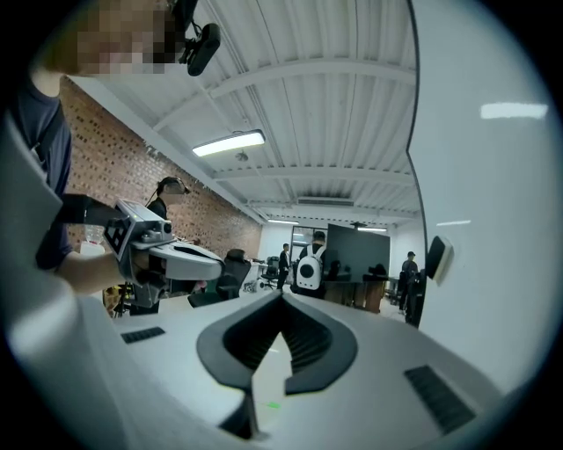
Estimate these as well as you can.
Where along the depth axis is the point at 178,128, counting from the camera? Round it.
About 168 cm.
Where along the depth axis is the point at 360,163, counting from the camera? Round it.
About 209 cm.
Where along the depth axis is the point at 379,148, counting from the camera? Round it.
About 164 cm.
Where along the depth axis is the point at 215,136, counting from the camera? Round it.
About 192 cm.
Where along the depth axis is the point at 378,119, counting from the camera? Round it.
About 119 cm.
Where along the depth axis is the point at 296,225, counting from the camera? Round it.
About 480 cm.
